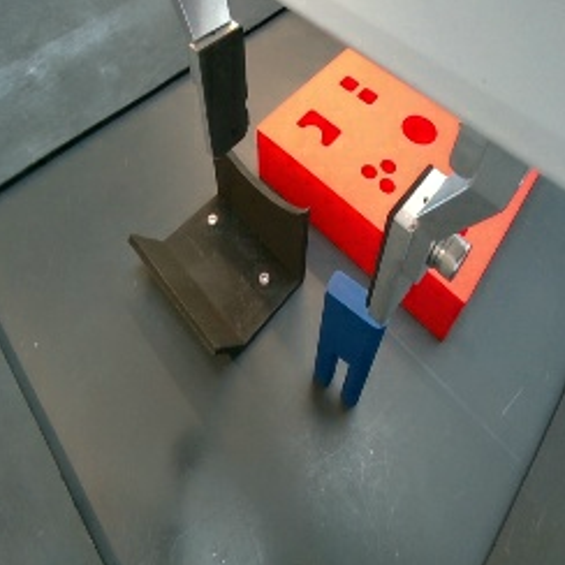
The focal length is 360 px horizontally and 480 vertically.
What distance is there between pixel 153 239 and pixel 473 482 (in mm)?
308

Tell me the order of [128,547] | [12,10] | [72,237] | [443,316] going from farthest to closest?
[12,10] → [72,237] → [443,316] → [128,547]

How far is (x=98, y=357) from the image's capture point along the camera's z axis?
0.31 metres

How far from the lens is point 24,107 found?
392 mm

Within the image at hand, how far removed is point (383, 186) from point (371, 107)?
0.08 meters

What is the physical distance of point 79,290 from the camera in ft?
1.10

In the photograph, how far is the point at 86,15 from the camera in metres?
0.42

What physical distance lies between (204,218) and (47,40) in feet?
0.81

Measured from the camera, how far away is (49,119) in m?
0.40

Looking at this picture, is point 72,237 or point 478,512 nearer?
point 478,512

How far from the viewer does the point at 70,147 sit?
420 millimetres

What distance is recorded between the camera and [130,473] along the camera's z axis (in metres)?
0.27

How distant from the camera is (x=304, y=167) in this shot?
34.0 centimetres

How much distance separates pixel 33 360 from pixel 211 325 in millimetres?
158

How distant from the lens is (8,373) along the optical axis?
28.6cm

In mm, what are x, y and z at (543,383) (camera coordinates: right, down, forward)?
(219, 64, 303)

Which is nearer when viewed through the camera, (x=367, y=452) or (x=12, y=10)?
(x=367, y=452)

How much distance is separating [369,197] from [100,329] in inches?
10.03

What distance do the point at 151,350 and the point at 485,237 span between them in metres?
0.29

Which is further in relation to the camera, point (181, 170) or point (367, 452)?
point (181, 170)

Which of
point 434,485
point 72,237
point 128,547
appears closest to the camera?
point 128,547

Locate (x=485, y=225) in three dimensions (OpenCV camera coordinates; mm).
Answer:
(175, -37, 311)

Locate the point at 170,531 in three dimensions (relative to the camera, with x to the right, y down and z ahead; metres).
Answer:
(-0.079, 0.131, 0.252)
